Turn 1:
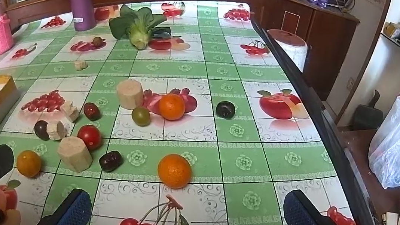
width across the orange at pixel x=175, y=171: 3.4cm
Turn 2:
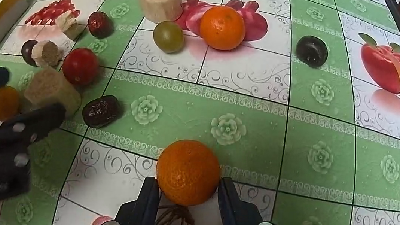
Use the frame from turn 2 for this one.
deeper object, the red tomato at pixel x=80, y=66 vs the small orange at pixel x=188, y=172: The red tomato
